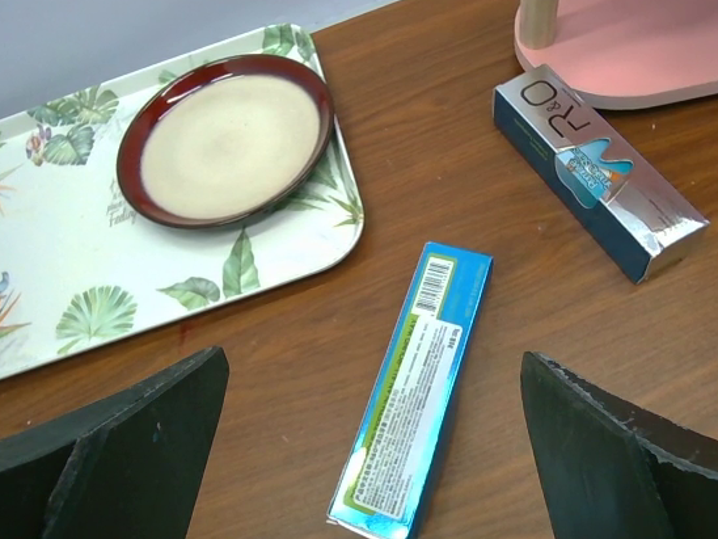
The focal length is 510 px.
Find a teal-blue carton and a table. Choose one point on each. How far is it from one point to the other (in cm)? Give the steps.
Teal-blue carton: pixel (417, 394), depth ≈ 31.1 cm
Table: pixel (706, 328), depth ≈ 33.8 cm
Offset across the image ≈ 19.8 cm
Depth offset = 33.8 - 31.1 = 2.7 cm
Straight-line distance = sqrt(offset across the image^2 + depth offset^2) = sqrt(19.8^2 + 2.7^2) = 20.0 cm
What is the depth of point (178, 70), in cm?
53.8
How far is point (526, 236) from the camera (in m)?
0.39
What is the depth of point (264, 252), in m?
0.42
